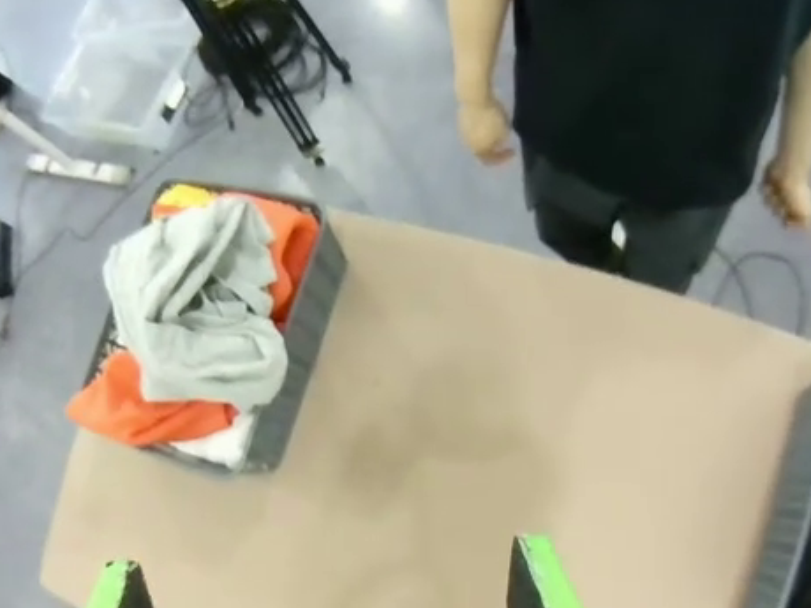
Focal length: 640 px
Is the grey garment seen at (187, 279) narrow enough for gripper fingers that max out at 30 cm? Yes
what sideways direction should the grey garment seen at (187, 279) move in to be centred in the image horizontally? Right
